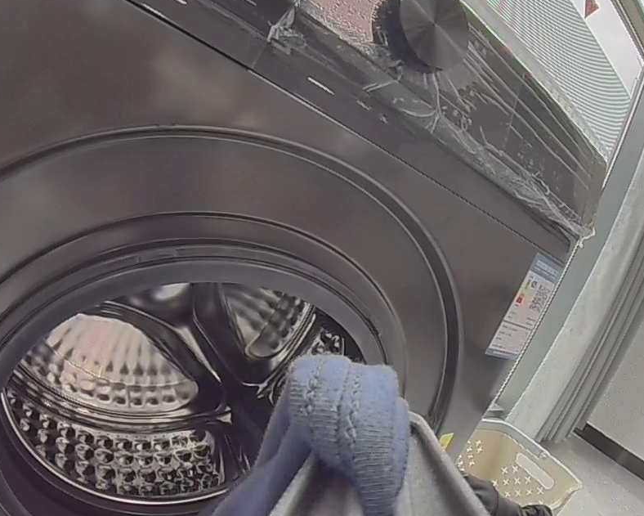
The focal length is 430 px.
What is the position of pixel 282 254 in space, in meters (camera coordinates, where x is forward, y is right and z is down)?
(0.266, -0.025, -0.002)

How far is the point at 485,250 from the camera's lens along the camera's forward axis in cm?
33.7

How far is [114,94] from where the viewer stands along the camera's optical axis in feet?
0.620

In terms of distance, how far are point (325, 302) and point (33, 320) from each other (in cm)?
17.9

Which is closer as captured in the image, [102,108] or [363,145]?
[102,108]

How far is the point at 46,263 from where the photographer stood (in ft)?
0.696

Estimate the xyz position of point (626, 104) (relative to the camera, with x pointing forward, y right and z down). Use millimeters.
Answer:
(1685, 1507, -725)

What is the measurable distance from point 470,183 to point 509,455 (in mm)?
875

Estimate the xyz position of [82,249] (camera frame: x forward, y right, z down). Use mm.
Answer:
(218, -130, -1)

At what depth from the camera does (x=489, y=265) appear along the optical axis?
346 millimetres

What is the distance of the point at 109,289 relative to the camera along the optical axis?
0.743ft

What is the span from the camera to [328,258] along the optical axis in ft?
0.940

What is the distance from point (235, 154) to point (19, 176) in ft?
0.375

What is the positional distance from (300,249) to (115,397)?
0.433 metres

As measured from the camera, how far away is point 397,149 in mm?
262

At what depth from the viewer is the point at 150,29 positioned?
0.182 metres

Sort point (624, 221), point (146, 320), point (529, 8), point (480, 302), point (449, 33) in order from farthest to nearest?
point (624, 221)
point (529, 8)
point (146, 320)
point (480, 302)
point (449, 33)

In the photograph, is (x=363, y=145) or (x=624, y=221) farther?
(x=624, y=221)

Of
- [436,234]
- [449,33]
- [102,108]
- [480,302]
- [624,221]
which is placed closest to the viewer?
[102,108]

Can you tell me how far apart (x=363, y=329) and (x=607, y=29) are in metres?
1.928

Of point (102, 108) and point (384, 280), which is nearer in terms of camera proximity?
point (102, 108)

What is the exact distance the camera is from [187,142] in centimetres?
21.6

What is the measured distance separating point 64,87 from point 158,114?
49 mm
